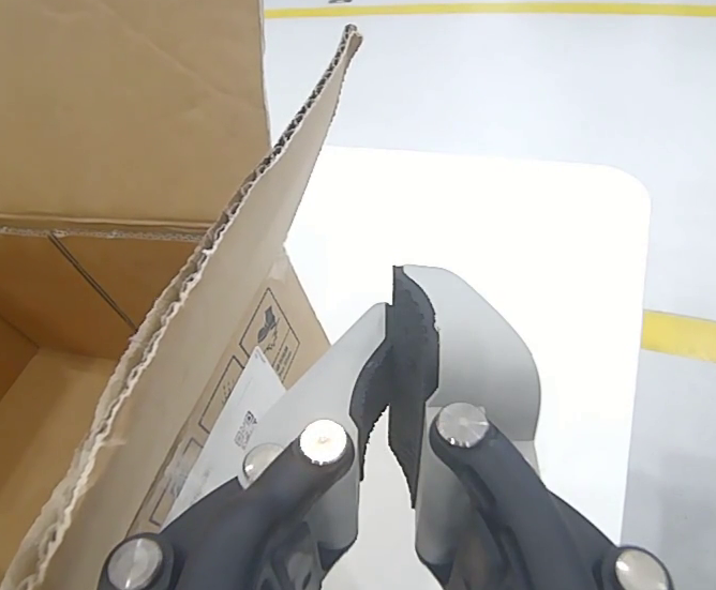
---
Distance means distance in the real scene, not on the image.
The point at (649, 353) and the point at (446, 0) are 180 cm apart.
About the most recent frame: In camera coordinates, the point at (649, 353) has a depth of 98 cm.
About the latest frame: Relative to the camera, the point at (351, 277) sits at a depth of 45 cm.
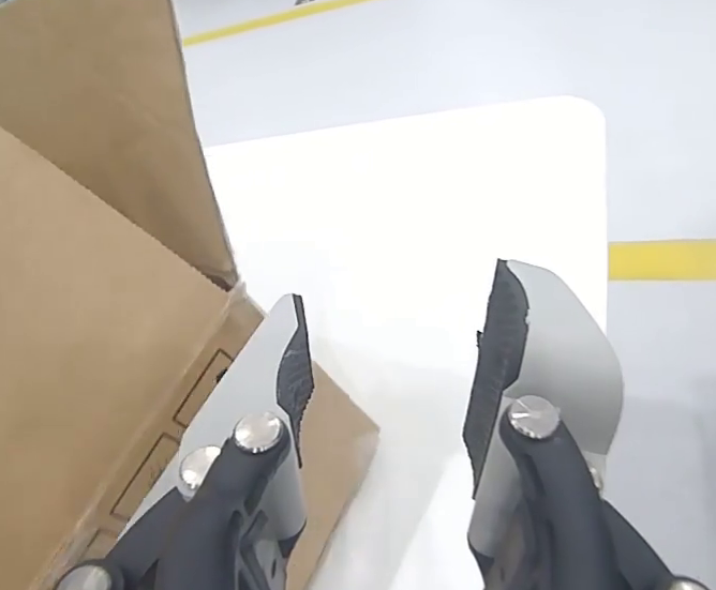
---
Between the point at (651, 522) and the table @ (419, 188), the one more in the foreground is the table @ (419, 188).
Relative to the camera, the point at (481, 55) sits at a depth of 164 cm.
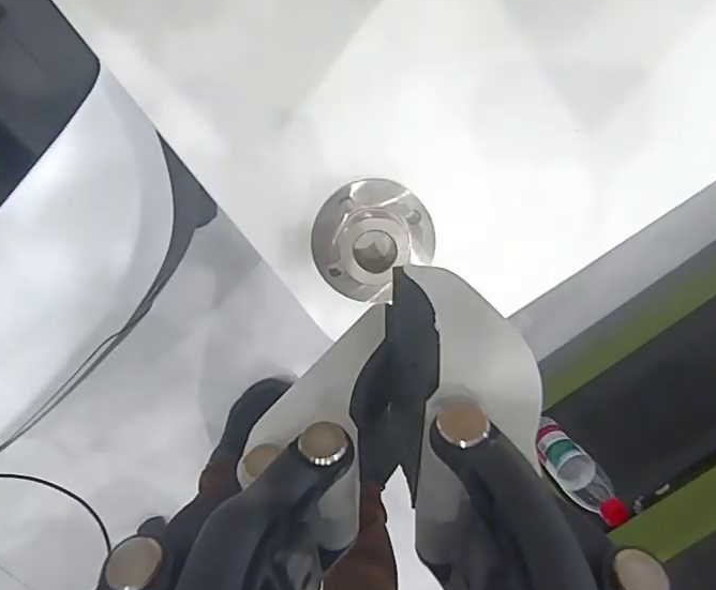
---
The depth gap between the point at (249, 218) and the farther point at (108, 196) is 30 cm.
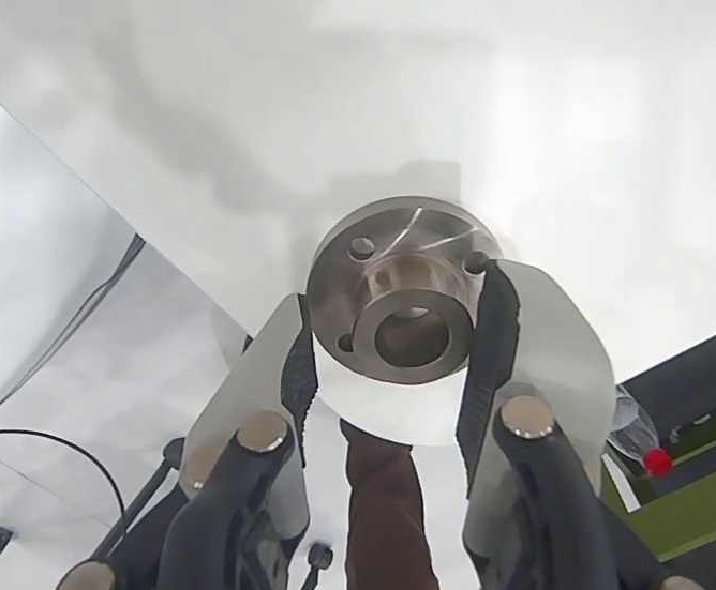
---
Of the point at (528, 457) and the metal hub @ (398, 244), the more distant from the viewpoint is the metal hub @ (398, 244).
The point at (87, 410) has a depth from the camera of 97 cm.
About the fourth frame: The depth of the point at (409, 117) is 12 cm.
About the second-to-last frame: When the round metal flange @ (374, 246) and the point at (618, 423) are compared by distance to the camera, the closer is the round metal flange @ (374, 246).
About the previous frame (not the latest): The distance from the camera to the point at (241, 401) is 92 cm.
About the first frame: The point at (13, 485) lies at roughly 39 cm from the camera.
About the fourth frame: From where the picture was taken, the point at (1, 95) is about 12 cm away.
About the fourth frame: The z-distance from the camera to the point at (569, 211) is 13 cm.
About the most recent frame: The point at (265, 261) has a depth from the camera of 14 cm.
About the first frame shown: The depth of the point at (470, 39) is 189 cm.
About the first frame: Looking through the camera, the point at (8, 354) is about 45 cm away.
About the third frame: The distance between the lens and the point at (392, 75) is 22 cm.
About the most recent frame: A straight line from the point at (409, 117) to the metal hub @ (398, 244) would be 3 cm long.
